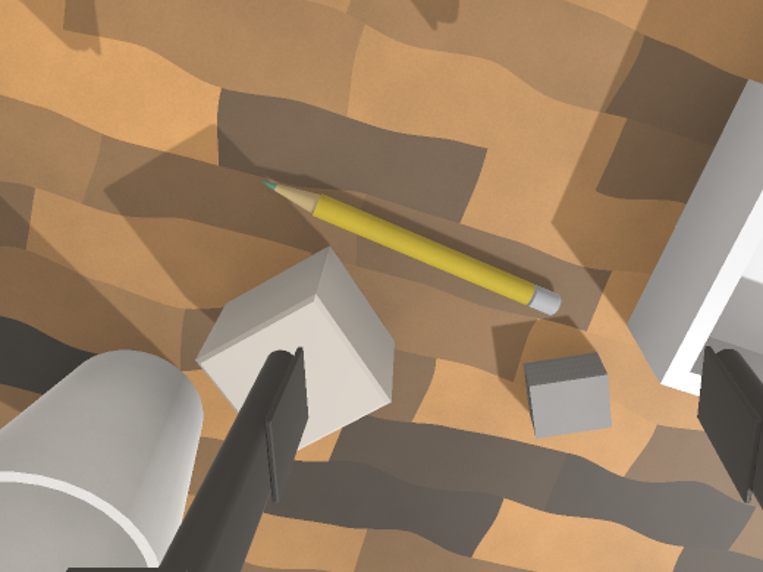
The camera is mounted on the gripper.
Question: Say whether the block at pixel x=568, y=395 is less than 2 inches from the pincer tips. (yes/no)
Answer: no

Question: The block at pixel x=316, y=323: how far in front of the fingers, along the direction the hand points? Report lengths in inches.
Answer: That'd be 1.4 inches.

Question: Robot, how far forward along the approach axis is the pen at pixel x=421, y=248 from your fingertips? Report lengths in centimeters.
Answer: 7.0 centimeters ahead.

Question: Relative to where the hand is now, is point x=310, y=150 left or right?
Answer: Left, no doubt.

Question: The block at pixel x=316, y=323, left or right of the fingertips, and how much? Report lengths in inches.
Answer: Roughly 2.0 inches to the left.

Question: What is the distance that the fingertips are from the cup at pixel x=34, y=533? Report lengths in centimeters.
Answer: It's 16.4 centimeters.

